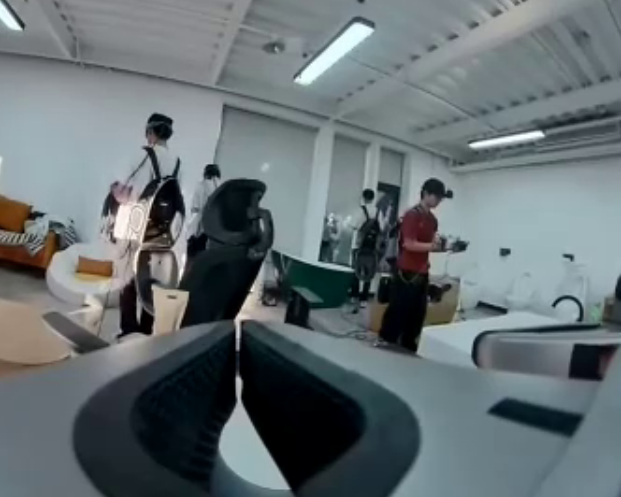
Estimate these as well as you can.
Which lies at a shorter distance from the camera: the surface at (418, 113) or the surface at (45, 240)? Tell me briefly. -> The surface at (45, 240), I think.
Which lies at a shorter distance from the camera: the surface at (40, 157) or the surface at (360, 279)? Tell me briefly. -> The surface at (40, 157), I think.
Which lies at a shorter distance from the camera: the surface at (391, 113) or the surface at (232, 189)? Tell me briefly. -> The surface at (232, 189), I think.
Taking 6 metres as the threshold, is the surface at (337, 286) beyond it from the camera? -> No.
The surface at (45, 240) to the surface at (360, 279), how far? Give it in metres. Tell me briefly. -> About 4.16 metres.
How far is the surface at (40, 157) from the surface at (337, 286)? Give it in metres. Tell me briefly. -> approx 4.24 metres
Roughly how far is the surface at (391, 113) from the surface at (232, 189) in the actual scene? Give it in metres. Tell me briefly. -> Around 4.12 metres.
